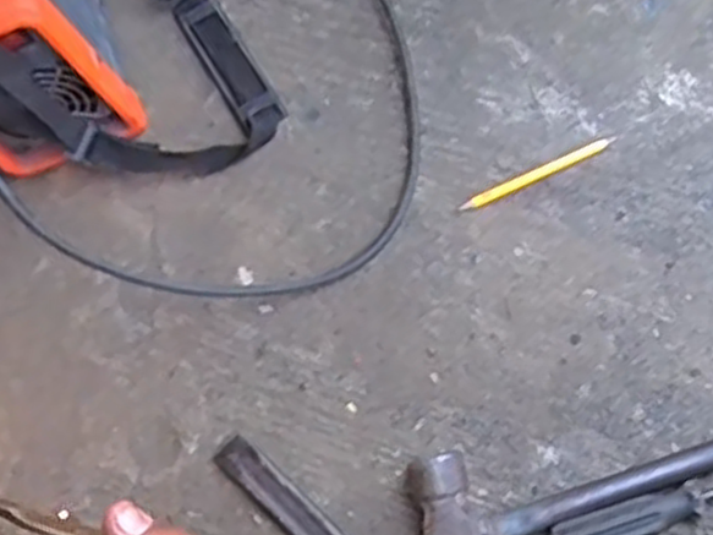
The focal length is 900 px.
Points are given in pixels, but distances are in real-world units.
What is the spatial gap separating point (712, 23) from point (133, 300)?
48.9 cm

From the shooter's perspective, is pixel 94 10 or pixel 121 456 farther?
pixel 94 10

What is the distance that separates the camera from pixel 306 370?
671mm

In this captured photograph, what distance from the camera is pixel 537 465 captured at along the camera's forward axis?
2.022 feet

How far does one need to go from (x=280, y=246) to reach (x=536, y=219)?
7.59 inches

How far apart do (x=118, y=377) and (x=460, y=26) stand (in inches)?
14.51

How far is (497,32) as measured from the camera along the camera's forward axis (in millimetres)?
716

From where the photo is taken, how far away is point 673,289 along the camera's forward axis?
629 mm

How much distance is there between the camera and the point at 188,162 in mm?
733

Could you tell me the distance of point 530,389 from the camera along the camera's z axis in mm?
632

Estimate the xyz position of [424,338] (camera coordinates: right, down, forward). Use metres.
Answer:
(0.051, 0.052, 0.654)

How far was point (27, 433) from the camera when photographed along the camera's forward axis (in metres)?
0.698

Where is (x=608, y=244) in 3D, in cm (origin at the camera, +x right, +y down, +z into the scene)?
(18.6, -1.8, 65.0)

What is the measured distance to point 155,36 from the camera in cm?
78.3

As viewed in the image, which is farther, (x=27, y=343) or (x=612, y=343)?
(x=27, y=343)

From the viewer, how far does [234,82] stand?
0.748m

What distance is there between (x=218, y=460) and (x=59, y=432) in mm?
118

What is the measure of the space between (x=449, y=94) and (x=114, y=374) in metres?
0.322

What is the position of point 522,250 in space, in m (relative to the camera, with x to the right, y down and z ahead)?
(0.124, -0.013, 0.661)

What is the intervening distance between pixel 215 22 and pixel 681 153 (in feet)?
1.255
